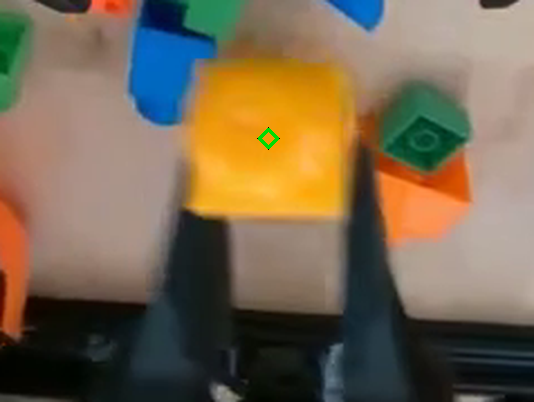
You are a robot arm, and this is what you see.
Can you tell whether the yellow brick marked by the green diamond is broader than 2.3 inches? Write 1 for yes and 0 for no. 0
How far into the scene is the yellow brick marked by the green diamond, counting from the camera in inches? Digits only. 5.3
